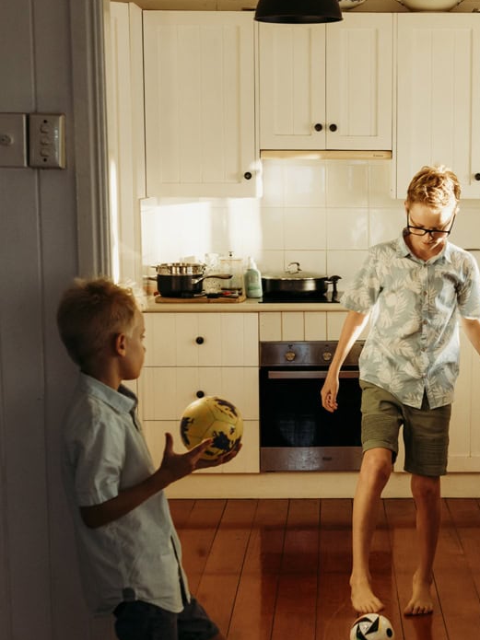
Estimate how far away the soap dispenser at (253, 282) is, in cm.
581.2
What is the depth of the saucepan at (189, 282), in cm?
569.1
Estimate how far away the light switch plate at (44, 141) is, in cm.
273.8
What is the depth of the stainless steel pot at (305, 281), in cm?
572.7
